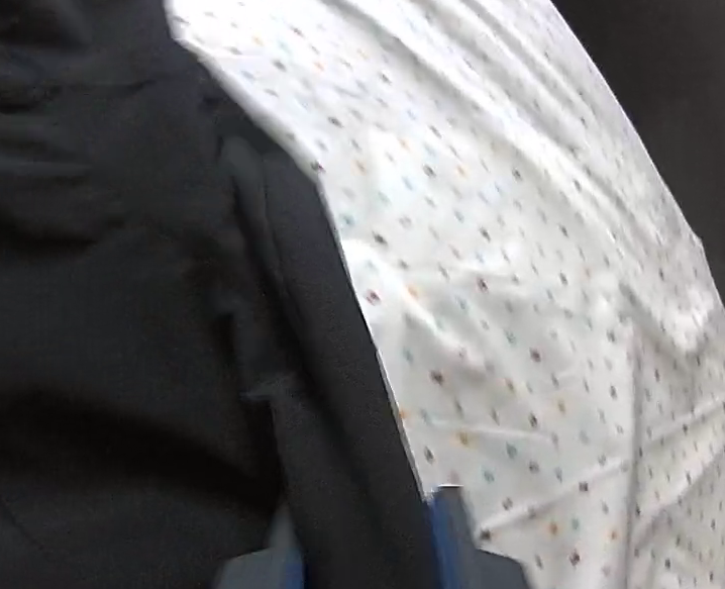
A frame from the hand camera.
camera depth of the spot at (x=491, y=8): 57 centimetres
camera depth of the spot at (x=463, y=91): 46 centimetres
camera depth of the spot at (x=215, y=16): 37 centimetres
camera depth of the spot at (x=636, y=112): 137 centimetres
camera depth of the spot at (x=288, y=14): 40 centimetres
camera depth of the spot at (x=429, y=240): 36 centimetres
